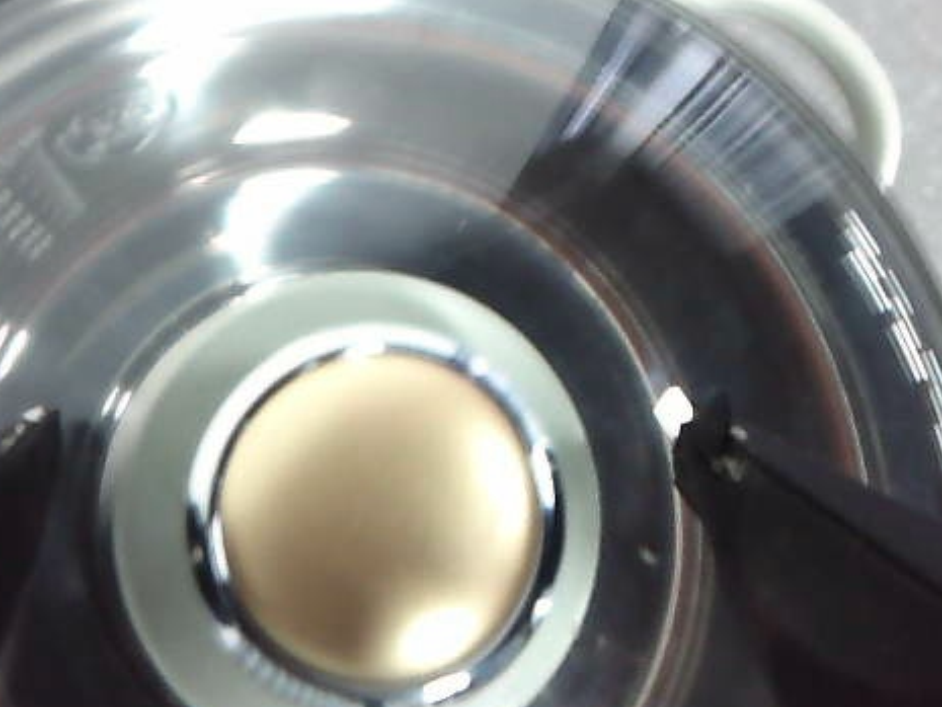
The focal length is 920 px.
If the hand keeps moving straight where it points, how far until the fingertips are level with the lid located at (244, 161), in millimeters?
approx. 76 mm
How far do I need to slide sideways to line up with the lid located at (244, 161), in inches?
left 1.1 in
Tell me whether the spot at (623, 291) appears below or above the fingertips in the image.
above
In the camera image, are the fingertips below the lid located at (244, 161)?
yes
